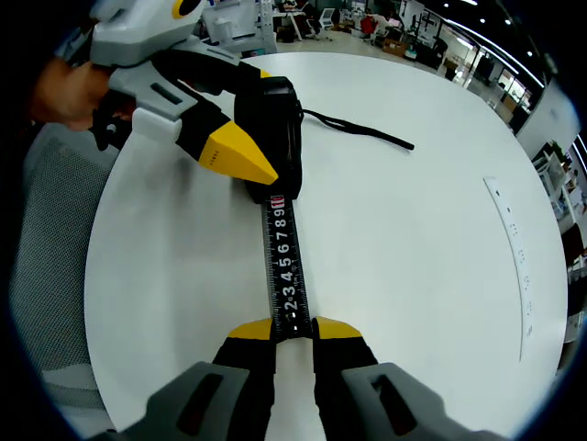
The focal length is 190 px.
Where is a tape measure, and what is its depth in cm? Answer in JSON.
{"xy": [292, 321], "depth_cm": 10.8}
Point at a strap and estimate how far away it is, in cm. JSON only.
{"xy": [339, 124], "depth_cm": 20.2}
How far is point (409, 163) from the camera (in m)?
0.182
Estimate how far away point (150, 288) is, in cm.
13.1
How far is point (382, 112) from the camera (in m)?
0.222
